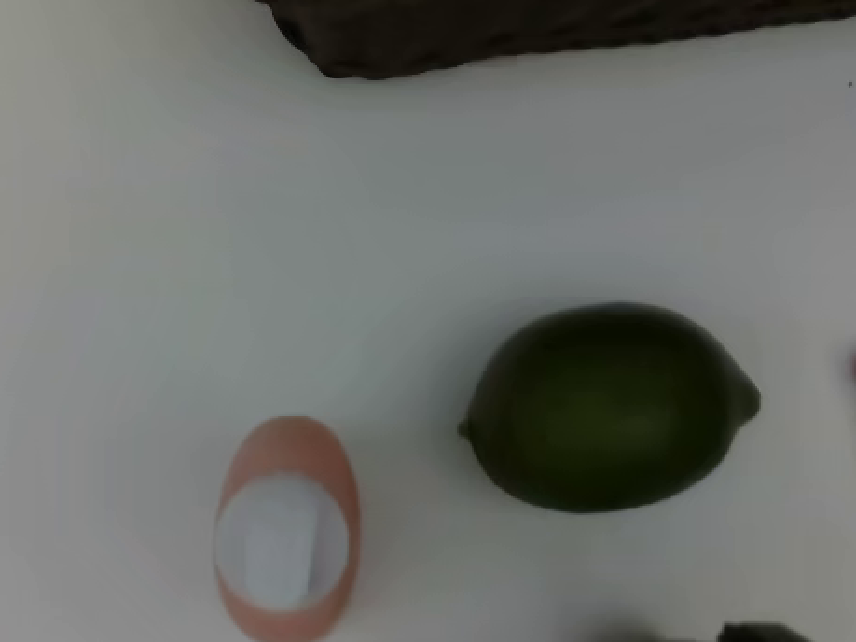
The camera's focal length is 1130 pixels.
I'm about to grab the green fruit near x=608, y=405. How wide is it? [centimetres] 6.8 cm
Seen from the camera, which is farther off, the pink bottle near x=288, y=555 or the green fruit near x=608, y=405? the green fruit
